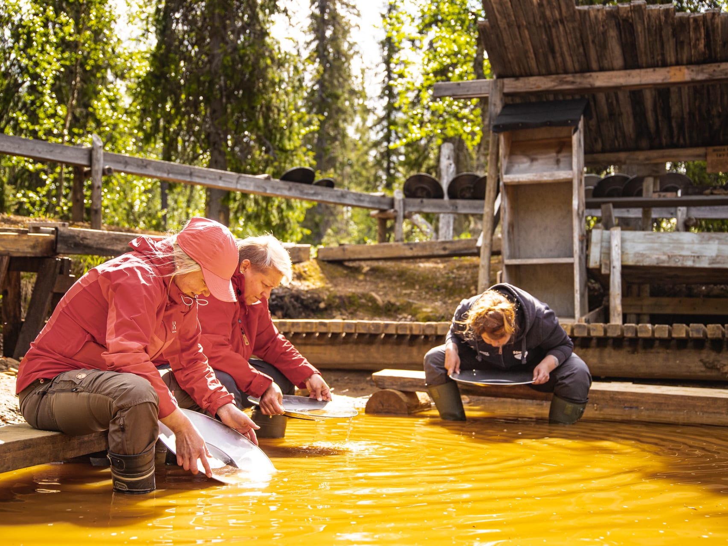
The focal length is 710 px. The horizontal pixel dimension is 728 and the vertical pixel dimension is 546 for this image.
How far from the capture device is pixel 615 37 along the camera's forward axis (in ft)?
27.3

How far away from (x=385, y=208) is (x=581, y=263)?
490 centimetres

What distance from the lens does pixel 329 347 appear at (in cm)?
728

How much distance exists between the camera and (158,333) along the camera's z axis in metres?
3.25

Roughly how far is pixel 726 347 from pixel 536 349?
2311 mm

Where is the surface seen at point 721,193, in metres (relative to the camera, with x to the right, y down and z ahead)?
(5.15, -1.14, 10.13)

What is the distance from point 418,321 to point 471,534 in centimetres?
749

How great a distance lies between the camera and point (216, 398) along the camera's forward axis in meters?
3.65

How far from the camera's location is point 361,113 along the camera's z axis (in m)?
26.0

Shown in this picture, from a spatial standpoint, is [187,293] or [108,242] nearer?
[187,293]

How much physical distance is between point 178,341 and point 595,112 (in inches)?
335

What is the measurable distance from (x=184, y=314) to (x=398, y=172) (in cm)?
2295

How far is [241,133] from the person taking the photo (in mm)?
16440

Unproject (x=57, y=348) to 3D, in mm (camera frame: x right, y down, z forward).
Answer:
(-1316, 326, 3075)

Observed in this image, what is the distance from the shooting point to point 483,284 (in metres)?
8.73

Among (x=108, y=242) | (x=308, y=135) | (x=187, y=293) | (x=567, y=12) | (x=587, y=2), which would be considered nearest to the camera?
(x=187, y=293)

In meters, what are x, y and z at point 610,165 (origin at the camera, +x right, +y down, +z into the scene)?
(3.96, -1.73, 11.33)

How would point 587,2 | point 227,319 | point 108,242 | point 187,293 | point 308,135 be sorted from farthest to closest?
point 308,135 > point 587,2 > point 108,242 > point 227,319 > point 187,293

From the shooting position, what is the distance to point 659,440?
4.48 meters

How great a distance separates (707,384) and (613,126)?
5.05 m

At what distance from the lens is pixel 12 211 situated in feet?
55.2

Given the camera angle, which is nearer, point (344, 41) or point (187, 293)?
point (187, 293)
